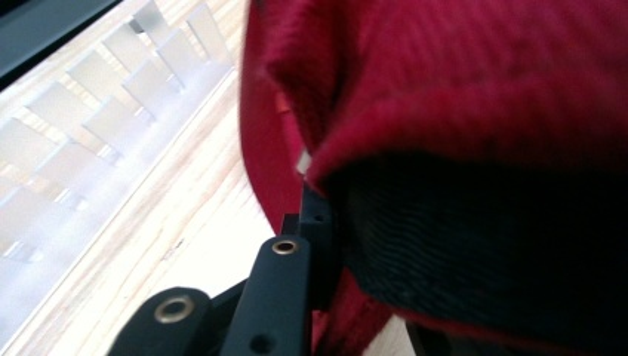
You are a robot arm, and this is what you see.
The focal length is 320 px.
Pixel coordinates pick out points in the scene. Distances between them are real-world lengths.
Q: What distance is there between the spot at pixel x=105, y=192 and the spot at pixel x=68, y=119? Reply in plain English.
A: 0.075 metres
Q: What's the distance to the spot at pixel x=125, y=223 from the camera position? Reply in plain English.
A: Close to 0.238 metres.
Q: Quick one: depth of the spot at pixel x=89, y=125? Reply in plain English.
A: Estimated at 0.208 metres.
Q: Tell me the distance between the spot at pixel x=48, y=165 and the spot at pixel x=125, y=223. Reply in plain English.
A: I'd say 0.065 metres.
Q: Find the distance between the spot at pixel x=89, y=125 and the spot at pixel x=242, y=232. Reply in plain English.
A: My estimate is 0.122 metres.
